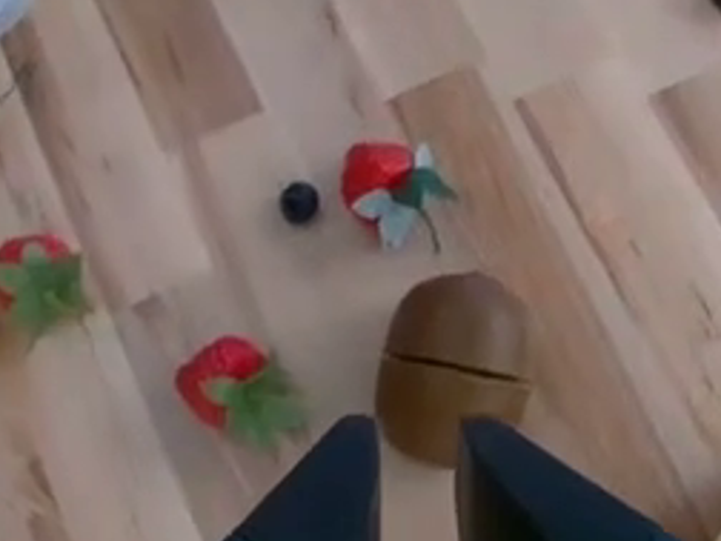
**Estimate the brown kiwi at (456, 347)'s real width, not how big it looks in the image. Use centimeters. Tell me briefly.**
Edge to edge, the brown kiwi at (456, 347) spans 4.5 cm.

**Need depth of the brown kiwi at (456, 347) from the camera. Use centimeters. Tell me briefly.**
Seen from the camera, the brown kiwi at (456, 347) lies at a depth of 29.7 cm.

